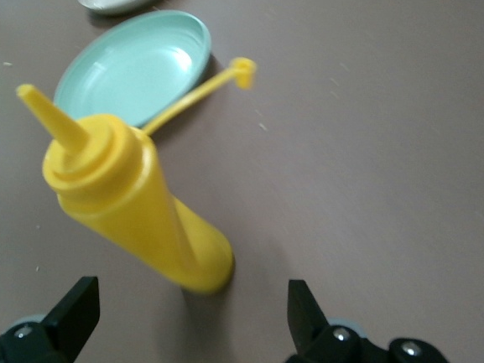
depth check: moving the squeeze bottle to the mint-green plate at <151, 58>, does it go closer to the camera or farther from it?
farther
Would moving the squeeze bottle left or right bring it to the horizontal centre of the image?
right
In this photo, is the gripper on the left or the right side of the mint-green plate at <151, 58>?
right
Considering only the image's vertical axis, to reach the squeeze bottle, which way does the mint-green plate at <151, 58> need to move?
down
